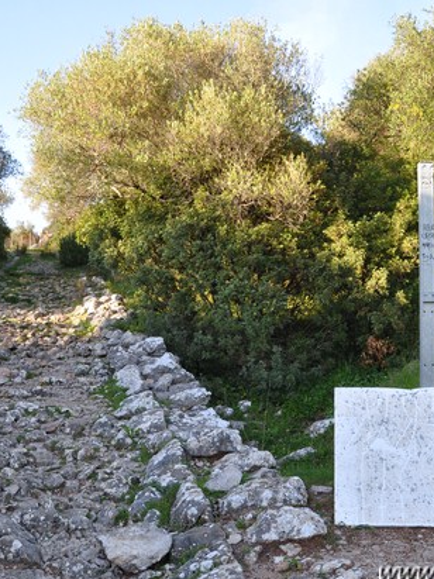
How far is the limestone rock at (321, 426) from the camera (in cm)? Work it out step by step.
Endpoints: (306, 433), (333, 422)
True span ≈ 36.6 cm
Span in pixels = √((333 − 306)² + (433 − 422)²) = 29 px
Focal length ≈ 720 px
Depth = focal length × true span ÷ span in pixels = 720 × 36.6 ÷ 29 = 908.7 cm
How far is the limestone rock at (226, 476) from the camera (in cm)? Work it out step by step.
Endpoints: (205, 486), (242, 472)
True span ≈ 34.7 cm
Span in pixels = √((242 − 205)² + (486 − 472)²) = 40 px
Depth = focal length × true span ÷ span in pixels = 720 × 34.7 ÷ 40 = 624.6 cm
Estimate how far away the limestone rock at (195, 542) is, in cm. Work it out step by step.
Endpoints: (170, 551), (224, 531)
True span ≈ 41.9 cm
Span in pixels = √((224 − 170)² + (551 − 531)²) = 58 px
Depth = focal length × true span ÷ span in pixels = 720 × 41.9 ÷ 58 = 520.1 cm
